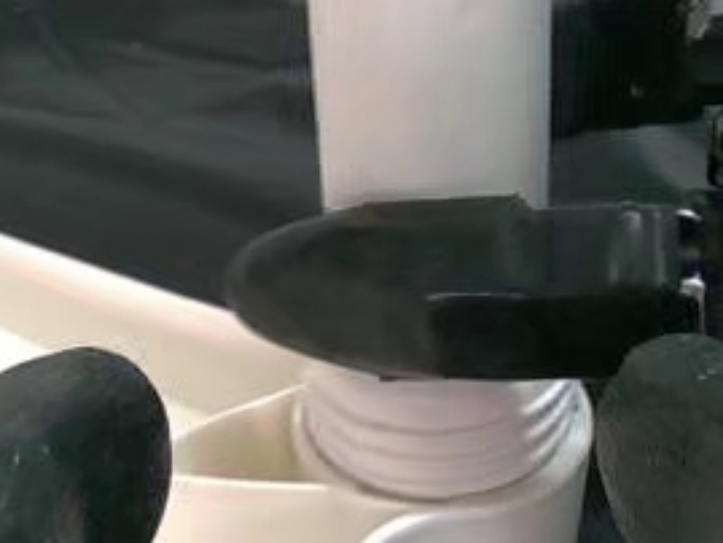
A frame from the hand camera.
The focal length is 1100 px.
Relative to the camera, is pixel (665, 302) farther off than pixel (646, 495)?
Yes
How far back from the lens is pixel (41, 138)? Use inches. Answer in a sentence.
Measured from the camera, pixel (41, 138) is 14.2 inches away.
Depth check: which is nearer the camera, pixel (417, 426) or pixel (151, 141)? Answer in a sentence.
Between pixel (151, 141) and pixel (417, 426), the nearer to the camera turns out to be pixel (417, 426).
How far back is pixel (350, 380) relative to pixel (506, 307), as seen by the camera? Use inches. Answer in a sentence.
The additional distance from the camera to pixel (350, 380), beyond pixel (506, 307), is 1.3 inches.
